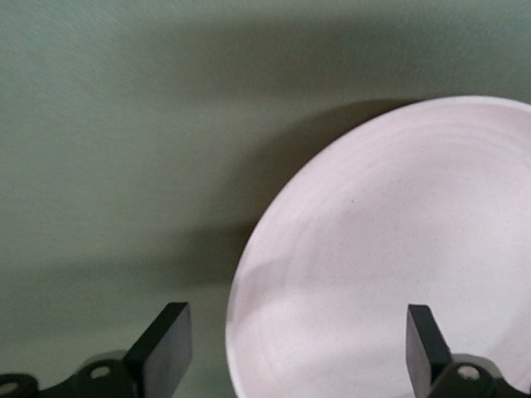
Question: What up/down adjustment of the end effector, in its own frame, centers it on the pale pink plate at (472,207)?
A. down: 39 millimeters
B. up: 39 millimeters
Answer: B. up: 39 millimeters

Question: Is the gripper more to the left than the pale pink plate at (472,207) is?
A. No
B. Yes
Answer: B. Yes

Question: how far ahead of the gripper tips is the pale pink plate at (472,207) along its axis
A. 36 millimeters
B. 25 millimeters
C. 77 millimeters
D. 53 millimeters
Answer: D. 53 millimeters

